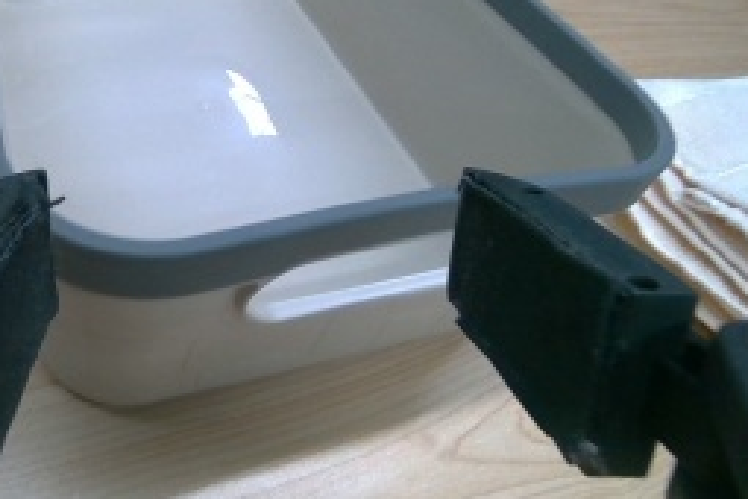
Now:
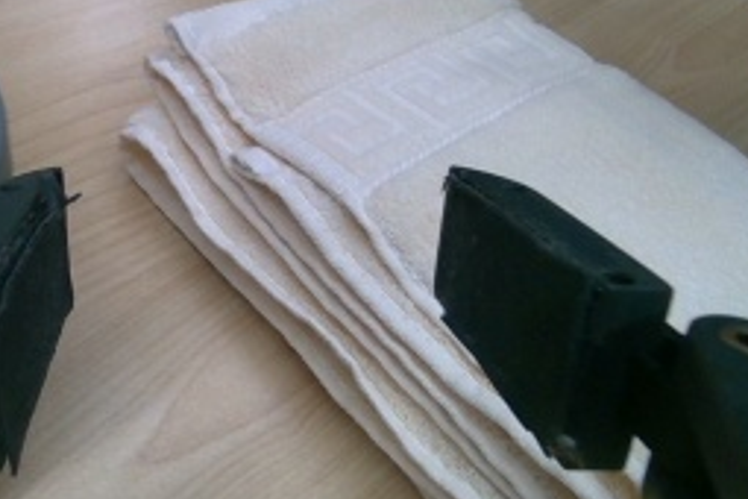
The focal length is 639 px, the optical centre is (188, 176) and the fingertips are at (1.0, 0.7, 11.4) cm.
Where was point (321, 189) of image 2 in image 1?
out of view
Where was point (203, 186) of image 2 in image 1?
[645, 212]
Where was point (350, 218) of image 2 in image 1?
out of view
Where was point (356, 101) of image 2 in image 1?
out of view
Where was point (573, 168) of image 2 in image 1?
out of view
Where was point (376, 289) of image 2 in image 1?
out of view
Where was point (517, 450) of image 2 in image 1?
out of view
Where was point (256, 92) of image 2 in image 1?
[694, 150]
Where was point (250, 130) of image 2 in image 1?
[692, 177]
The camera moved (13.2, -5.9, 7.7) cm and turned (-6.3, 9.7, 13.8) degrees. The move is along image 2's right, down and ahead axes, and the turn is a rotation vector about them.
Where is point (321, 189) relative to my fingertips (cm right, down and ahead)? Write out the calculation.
Match in image 1: out of view, so can't triangulate
Estimated depth ≈ 18.9 cm
Right of the camera = (x - centre x) × depth / focal length = (321 - 188) × 18.9 / 639 = 3.9 cm
Down from the camera = (y - centre y) × depth / focal length = (189 - 176) × 18.9 / 639 = 0.4 cm
From the fingertips = (right, down, depth) - fingertips = (3.9, 0.4, 18.9) - (1.0, 0.7, 11.4) = (2.9, -0.3, 7.5) cm
Between the fingers? no
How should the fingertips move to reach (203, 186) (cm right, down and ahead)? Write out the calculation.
Match in image 1: (645, 212)
Lens distortion: small
With the camera's turn undone = (645, 212) rotated by (6.3, -9.7, -13.8) degrees = (490, 54)
Disparity in x = 490 - 203 = 287 px
Pixels from centre = 490 - 188 = 302 px
Depth = (focal length × move right - pixels from centre × move ahead) / disparity = (639 × 13.2 - 302 × 7.7) / 287 = (8434.8 - 2325.4) / 287 = 6109.4 / 287 = 21.3 cm
Right of the camera = (x - centre x) × depth / focal length = (203 - 188) × 21.3 / 639 = 0.5 cm
Down from the camera = (y - centre y) × depth / focal length = (186 - 176) × 21.3 / 639 = 0.3 cm
From the fingertips = (right, down, depth) - fingertips = (0.5, 0.3, 21.3) - (1.0, 0.7, 11.4) = (-0.5, -0.4, 9.9) cm
Between the fingers? no
